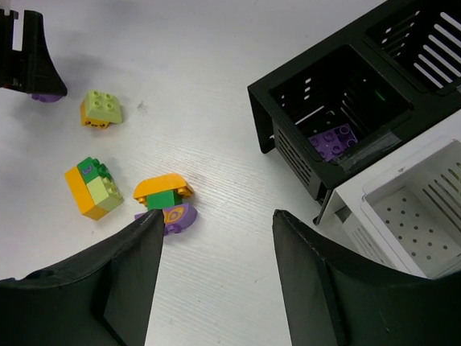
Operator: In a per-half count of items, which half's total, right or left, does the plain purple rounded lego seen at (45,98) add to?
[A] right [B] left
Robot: [B]
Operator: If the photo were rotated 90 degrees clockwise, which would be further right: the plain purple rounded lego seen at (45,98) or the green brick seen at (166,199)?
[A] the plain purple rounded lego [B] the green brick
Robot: [A]
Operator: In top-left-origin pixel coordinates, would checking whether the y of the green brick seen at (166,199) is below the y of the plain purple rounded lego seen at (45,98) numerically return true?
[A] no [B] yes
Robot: [A]
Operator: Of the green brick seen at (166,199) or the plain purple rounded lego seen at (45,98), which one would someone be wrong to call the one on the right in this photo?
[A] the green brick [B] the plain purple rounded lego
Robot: [B]
